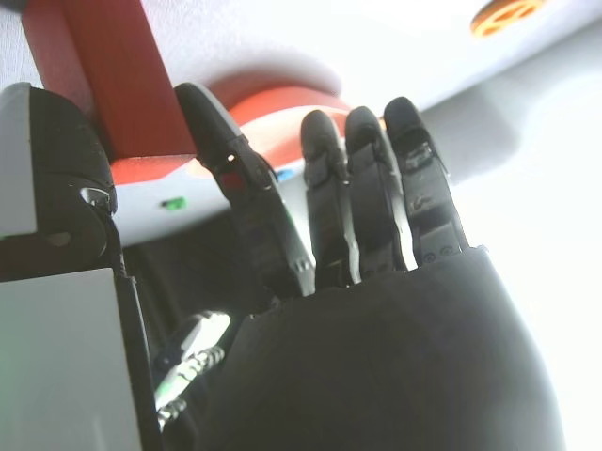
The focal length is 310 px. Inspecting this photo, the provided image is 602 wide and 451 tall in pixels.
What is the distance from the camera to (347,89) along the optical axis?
0.25m

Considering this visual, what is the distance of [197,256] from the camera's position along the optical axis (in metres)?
0.77

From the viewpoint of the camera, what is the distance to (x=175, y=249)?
29.66 inches

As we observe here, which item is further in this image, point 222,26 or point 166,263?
point 166,263

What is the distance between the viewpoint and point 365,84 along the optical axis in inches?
9.79

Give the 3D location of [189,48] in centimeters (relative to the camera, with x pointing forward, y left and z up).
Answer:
(14.1, 6.1, 8.8)

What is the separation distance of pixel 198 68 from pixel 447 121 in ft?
1.09

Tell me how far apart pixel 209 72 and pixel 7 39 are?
0.08 meters

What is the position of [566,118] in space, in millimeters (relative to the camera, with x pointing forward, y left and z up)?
(345, -277, 137)

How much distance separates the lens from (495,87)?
356 millimetres

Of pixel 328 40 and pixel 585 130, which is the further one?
pixel 585 130

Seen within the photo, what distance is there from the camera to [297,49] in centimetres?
17.1

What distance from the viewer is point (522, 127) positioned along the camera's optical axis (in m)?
0.36

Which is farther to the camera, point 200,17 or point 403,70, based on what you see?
point 403,70

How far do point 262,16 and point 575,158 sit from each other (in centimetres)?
39.6

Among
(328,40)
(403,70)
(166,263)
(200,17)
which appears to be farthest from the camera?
(166,263)

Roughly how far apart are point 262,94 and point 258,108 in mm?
13

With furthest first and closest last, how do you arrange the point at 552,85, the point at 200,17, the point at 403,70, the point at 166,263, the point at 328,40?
the point at 166,263, the point at 552,85, the point at 403,70, the point at 328,40, the point at 200,17

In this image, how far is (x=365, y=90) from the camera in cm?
26.4

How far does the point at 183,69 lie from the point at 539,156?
1.312ft

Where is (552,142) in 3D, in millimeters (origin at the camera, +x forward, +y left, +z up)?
(362, -272, 115)

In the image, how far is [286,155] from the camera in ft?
1.05

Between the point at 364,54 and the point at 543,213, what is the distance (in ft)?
1.14
